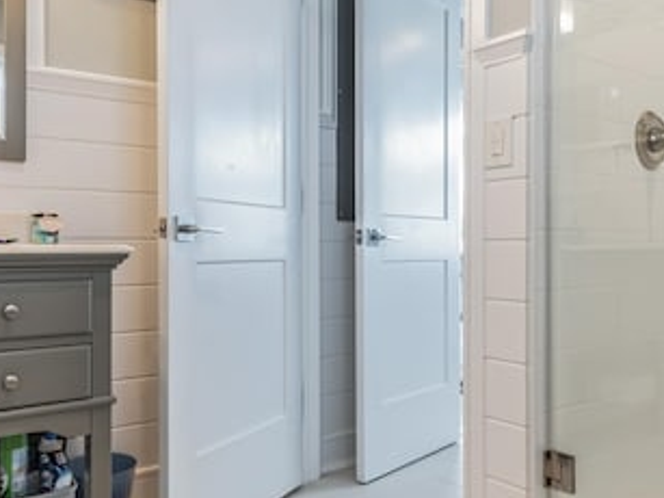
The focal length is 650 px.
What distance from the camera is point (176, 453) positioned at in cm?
172

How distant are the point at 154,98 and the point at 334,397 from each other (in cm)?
135

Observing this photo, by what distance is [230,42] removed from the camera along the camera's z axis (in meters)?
1.93

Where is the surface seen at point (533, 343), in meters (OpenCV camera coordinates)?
(0.48, 0.23, 1.66)

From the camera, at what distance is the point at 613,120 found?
1866 mm

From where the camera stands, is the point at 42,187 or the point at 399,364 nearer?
the point at 42,187

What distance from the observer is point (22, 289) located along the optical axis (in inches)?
52.7

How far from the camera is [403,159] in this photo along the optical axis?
8.68 ft

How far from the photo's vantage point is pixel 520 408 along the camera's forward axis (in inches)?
65.7

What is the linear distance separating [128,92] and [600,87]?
53.8 inches

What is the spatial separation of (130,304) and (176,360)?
0.38 m

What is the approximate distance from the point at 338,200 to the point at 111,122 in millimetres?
989

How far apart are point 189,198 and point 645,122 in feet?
4.30

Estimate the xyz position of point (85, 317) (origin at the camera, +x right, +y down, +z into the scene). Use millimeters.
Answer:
(-570, 156, 1428)

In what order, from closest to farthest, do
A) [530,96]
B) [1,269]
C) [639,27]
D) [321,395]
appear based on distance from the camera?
[1,269] → [530,96] → [639,27] → [321,395]

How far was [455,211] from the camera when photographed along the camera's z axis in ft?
9.58

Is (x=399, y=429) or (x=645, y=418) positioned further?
(x=399, y=429)

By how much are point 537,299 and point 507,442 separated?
37cm

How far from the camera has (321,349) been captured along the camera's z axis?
8.35 ft

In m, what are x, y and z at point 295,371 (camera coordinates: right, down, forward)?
(-0.14, 0.44, 2.34)

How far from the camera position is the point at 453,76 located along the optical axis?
114 inches

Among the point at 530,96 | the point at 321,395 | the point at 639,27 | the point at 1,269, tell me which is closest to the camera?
the point at 1,269

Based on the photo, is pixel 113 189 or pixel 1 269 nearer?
pixel 1 269
